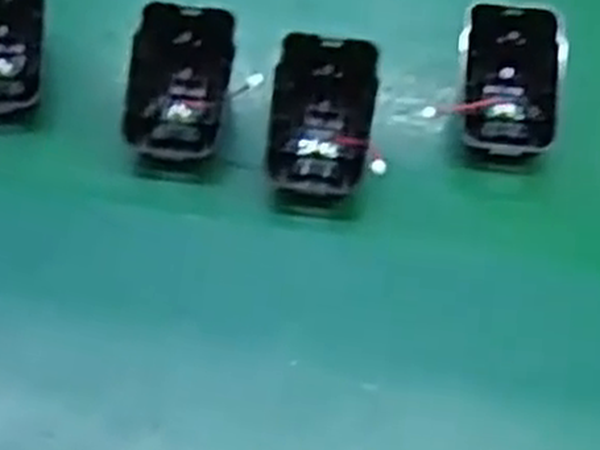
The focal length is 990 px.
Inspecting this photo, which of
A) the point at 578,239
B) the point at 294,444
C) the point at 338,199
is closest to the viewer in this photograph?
the point at 294,444

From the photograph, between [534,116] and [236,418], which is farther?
[534,116]

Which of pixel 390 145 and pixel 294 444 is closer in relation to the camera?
pixel 294 444

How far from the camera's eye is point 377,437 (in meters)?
0.354

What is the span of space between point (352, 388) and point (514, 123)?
151 mm

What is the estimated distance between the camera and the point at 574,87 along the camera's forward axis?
108.8 cm

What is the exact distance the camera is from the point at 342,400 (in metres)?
0.364

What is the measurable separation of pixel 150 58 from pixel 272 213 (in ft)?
0.281

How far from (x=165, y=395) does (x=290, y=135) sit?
0.125 metres

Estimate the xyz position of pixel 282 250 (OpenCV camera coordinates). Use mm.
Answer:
(-7, 10, 413)

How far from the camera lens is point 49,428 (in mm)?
352

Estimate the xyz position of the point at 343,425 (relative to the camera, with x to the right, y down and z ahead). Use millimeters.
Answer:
(16, 72, 357)

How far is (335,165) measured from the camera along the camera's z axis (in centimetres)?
42.6

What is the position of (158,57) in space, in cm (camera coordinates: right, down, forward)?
(-6.2, -7.3, 43.4)

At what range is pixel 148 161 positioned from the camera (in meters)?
0.429

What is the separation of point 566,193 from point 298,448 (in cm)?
85.9

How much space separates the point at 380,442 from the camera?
0.353 meters

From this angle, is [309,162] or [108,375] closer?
[108,375]

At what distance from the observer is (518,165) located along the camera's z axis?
0.432 m

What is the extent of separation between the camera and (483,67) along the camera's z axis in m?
0.450

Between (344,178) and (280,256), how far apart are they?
0.046 meters

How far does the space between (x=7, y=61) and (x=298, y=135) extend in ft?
0.446

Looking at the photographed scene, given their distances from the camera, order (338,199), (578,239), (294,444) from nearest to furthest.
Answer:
1. (294,444)
2. (338,199)
3. (578,239)
